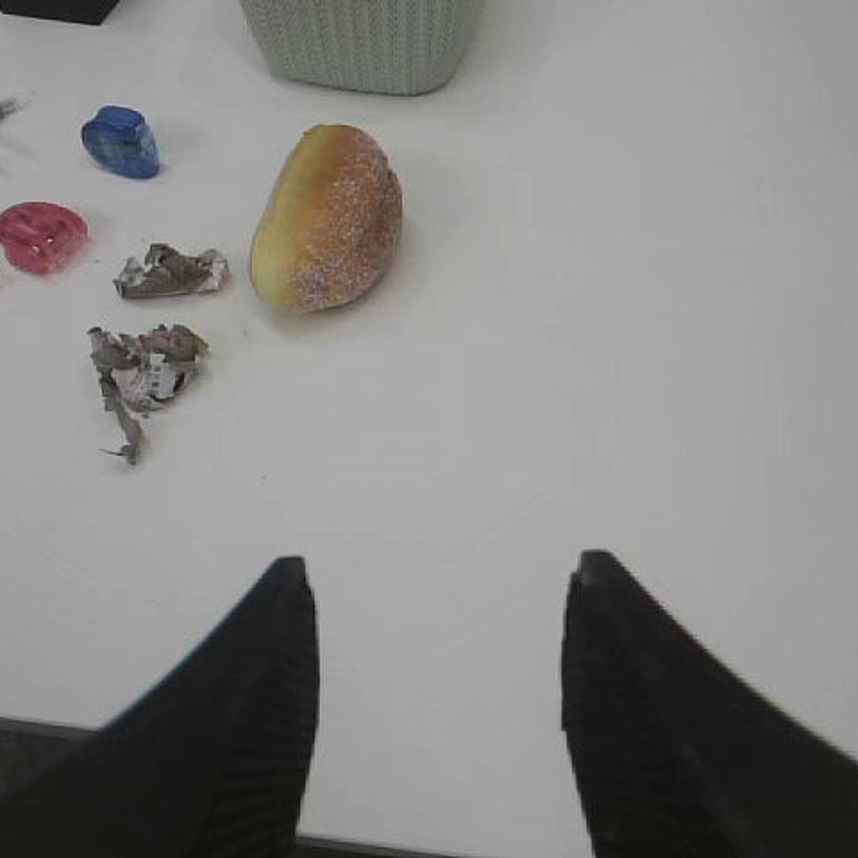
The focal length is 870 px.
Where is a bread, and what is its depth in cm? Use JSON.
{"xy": [329, 217], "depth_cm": 40.3}
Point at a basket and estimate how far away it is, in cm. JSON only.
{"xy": [361, 42], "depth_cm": 51.1}
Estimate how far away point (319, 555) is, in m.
0.361
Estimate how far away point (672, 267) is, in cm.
46.9
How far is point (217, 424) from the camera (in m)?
0.399
